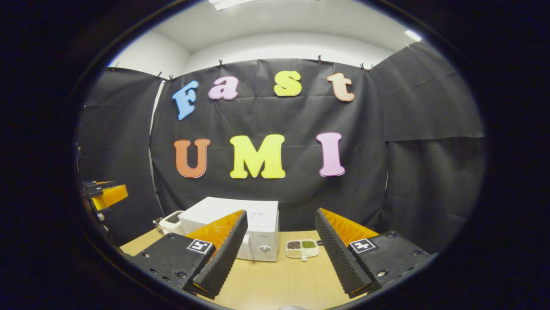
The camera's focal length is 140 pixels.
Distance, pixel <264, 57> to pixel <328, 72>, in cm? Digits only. 54.6
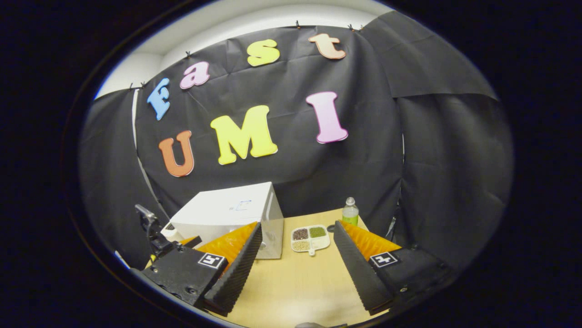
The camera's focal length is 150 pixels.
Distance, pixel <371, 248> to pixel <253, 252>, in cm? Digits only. 9.7
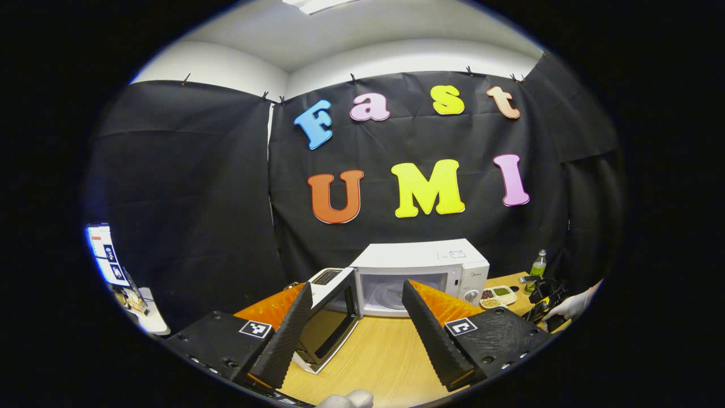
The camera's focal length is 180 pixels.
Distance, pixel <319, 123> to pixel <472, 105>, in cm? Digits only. 91.0
